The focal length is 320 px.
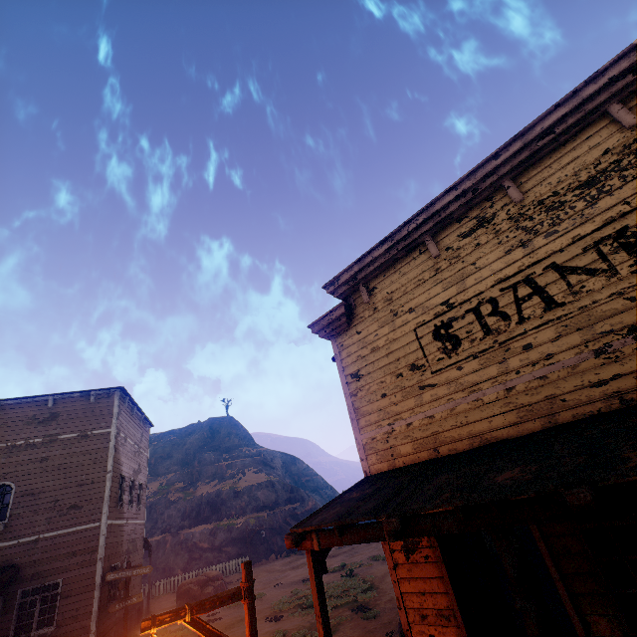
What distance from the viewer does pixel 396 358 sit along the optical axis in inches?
273

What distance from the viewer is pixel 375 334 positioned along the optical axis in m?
7.47

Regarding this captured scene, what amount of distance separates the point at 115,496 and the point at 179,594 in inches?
343

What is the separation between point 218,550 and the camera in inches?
1097

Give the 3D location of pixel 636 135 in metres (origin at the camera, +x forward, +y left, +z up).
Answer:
(4.82, -4.81, 2.76)

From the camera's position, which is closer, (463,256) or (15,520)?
(463,256)

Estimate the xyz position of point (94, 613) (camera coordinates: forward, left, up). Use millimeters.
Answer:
(12445, 8770, -11531)

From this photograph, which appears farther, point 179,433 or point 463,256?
point 179,433

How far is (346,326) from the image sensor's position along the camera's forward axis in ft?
26.6

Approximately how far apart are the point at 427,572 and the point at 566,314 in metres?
4.97

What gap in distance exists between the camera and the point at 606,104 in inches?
200

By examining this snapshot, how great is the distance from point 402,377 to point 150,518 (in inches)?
1583

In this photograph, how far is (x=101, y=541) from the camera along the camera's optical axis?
13578 mm

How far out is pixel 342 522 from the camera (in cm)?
438

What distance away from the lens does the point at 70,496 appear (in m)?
14.1

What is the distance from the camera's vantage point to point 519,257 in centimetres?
561

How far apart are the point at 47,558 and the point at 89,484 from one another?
278 centimetres

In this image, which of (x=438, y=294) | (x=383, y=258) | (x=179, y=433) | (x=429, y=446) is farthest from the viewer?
(x=179, y=433)

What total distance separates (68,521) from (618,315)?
775 inches

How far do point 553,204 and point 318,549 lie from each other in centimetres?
677

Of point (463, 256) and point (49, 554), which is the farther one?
point (49, 554)

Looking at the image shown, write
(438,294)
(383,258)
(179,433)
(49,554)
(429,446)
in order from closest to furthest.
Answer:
(429,446), (438,294), (383,258), (49,554), (179,433)

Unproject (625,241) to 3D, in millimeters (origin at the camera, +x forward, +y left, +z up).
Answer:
(4641, -4474, 1124)
